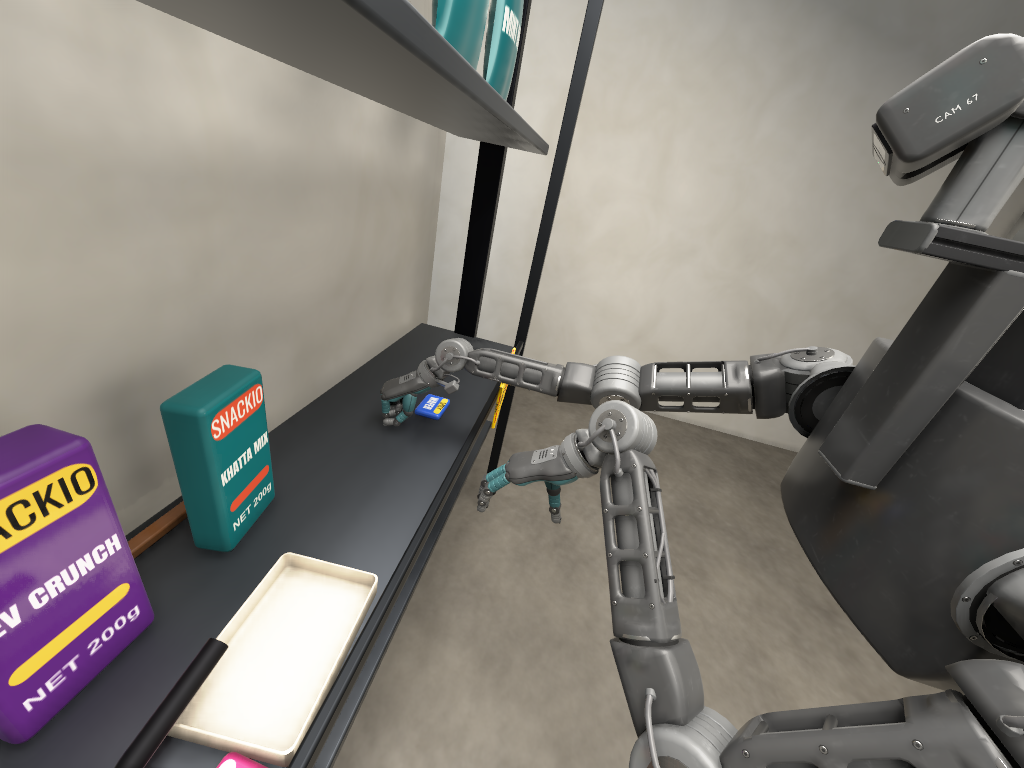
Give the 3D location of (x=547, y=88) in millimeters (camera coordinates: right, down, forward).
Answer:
(211, -1759, 2339)

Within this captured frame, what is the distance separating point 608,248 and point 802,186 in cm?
113.3

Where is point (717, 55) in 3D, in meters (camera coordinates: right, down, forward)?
(1.114, -1.780, 2.130)

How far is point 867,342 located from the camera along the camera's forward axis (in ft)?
8.475

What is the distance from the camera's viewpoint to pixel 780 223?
2.398 metres

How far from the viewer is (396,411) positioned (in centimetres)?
88.3

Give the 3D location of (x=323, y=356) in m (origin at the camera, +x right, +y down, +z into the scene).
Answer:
(-0.501, -0.073, 1.044)

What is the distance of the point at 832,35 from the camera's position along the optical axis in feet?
6.602

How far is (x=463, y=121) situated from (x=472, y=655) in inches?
59.58

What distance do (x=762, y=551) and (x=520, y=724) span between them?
1505 millimetres

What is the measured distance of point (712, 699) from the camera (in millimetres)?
1331

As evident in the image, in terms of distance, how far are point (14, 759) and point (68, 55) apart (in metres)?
0.705

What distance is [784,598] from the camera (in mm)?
1762

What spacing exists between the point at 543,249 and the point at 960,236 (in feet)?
3.574

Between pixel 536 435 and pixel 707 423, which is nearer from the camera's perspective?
pixel 536 435

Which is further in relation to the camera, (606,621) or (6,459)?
(606,621)

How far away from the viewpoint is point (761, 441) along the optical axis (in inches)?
118.81

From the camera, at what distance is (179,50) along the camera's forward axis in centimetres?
52.7

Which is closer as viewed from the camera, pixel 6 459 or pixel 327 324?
pixel 6 459

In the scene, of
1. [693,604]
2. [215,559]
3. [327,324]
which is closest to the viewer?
[215,559]

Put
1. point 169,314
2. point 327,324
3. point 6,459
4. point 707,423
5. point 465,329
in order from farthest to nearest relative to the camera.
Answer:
point 707,423, point 465,329, point 327,324, point 169,314, point 6,459

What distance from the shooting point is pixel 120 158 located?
495 mm

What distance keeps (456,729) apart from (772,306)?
2.827 metres
